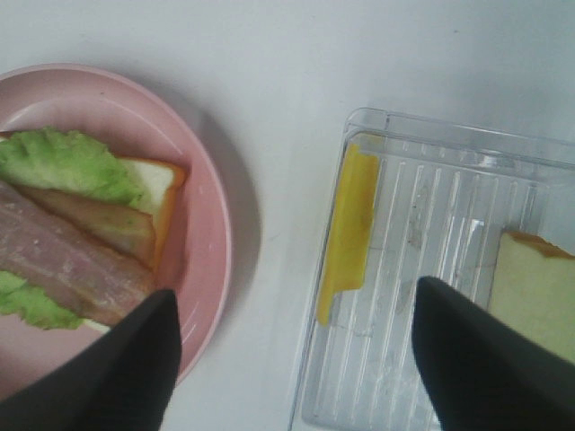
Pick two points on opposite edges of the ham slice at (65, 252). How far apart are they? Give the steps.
Physical span ~ 4.1 cm
Edge pixels: (44, 289), (79, 230)
Span in pixels = sqrt((79 - 44)**2 + (289 - 230)**2) = 69 px
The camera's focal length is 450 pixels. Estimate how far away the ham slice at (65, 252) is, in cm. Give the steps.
Depth = focal length * physical span / span in pixels = 450 * 4.1 / 69 = 26.7 cm
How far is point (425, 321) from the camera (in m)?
0.108
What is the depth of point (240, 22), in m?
0.277
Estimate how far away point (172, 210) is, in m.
0.276
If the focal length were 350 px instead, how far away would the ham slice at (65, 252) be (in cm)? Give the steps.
Depth = focal length * physical span / span in pixels = 350 * 4.1 / 69 = 20.8 cm
